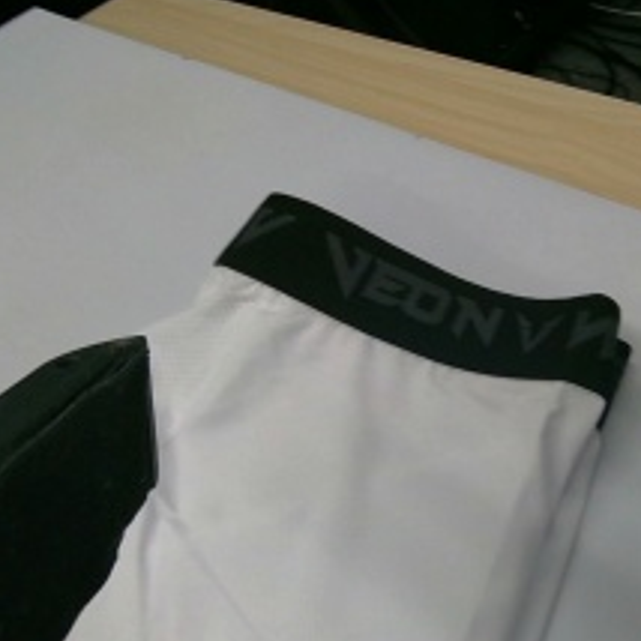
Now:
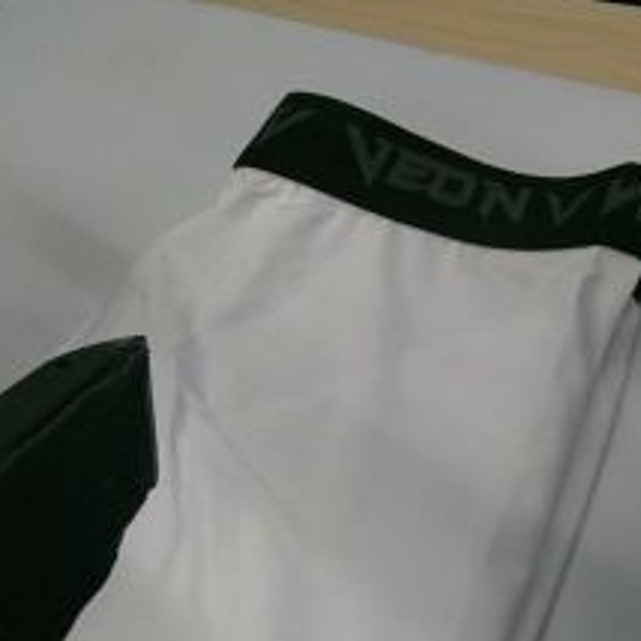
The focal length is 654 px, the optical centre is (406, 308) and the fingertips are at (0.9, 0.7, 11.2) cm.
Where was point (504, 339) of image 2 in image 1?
[470, 463]
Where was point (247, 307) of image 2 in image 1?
[222, 412]
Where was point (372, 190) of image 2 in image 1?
[349, 302]
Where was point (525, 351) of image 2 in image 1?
[490, 478]
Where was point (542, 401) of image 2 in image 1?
[504, 530]
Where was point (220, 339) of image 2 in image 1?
[194, 445]
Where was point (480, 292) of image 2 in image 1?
[450, 414]
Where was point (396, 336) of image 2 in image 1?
[367, 454]
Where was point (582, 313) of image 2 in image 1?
[545, 448]
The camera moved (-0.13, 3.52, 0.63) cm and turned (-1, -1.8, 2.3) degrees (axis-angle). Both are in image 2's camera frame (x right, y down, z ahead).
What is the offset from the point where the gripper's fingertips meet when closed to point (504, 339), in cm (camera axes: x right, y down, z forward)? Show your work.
In image 1: (470, 463)
Lens distortion: small
With the camera's turn undone = (470, 463) rotated by (1, 1.8, -2.3) degrees = (496, 448)
Shift in y = 448 - 339 = 109 px
Pixels from centre = 448 - 308 = 140 px
Depth = (focal length * move down - pixels from centre * move ahead) / shift = (654 * 3.52 - 140 * 0.63) / 109 = (2302.08 - 88.2) / 109 = 2213.88 / 109 = 20.3 cm
Right of the camera = (x - centre x) * depth / focal length = (504 - 406) * 20.3 / 654 = 3.0 cm
Down from the camera = (y - centre y) * depth / focal length = (339 - 308) * 20.3 / 654 = 1.0 cm
From the fingertips = (right, down, depth) - fingertips = (3.0, 1.0, 20.3) - (0.9, 0.7, 11.2) = (2.1, 0.3, 9.1) cm
If I closed now, would that point be between the fingertips? no
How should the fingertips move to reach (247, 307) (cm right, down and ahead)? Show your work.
In image 1: (222, 412)
Lens distortion: small
With the camera's turn undone = (222, 412) rotated by (1, 1.8, -2.3) degrees = (248, 406)
Shift in y = 406 - 307 = 99 px
Pixels from centre = 406 - 308 = 98 px
Depth = (focal length * move down - pixels from centre * move ahead) / shift = (654 * 3.52 - 98 * 0.63) / 99 = (2302.08 - 61.74) / 99 = 2240.34 / 99 = 22.6 cm
Right of the camera = (x - centre x) * depth / focal length = (247 - 406) * 22.6 / 654 = -5.5 cm
Down from the camera = (y - centre y) * depth / focal length = (307 - 308) * 22.6 / 654 = 0.0 cm
From the fingertips = (right, down, depth) - fingertips = (-5.5, 0.0, 22.6) - (0.9, 0.7, 11.2) = (-6.4, -0.7, 11.4) cm
If I closed now, would that point be between the fingertips? no
